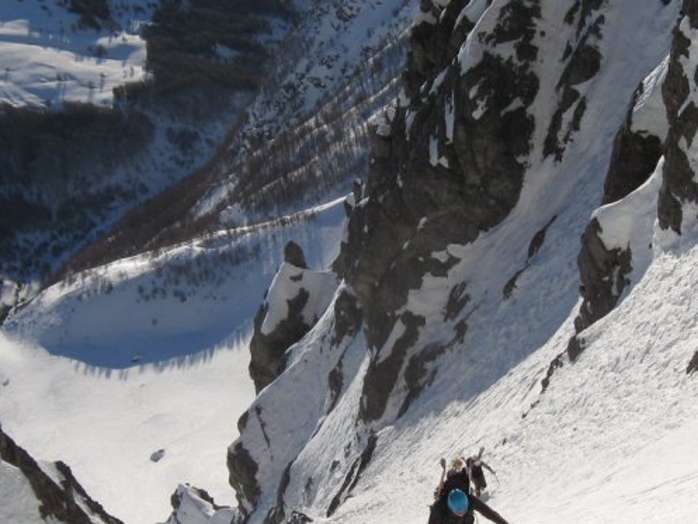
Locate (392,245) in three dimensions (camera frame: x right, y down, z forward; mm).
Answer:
(1970, -755, 47835)

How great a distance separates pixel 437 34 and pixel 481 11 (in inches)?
223

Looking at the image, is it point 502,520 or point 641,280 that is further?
point 641,280

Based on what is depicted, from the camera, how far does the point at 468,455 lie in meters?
33.2

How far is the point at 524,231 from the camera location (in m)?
41.9

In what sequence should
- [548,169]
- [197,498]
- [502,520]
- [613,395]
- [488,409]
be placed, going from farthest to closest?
[197,498] → [548,169] → [488,409] → [613,395] → [502,520]

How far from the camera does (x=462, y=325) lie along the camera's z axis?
4219cm

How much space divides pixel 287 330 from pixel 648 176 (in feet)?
123

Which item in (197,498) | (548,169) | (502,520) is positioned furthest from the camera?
(197,498)

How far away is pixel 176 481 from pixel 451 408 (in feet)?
149

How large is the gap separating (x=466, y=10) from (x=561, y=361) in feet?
66.5

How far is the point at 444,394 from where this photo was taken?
1577 inches

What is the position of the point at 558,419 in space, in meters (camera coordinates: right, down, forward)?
(5.42, 4.07, 27.54)

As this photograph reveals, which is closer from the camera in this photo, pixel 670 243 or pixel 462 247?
pixel 670 243

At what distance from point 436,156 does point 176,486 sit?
41738 mm

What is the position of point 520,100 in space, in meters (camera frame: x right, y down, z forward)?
(6.79, -6.38, 41.96)

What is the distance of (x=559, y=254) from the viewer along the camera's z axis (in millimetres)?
37981

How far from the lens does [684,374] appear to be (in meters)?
22.4

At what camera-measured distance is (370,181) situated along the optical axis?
54380 mm

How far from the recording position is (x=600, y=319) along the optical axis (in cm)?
2973

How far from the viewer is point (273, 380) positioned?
67.7m

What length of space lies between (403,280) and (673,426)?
26.1 metres

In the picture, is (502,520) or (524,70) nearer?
(502,520)
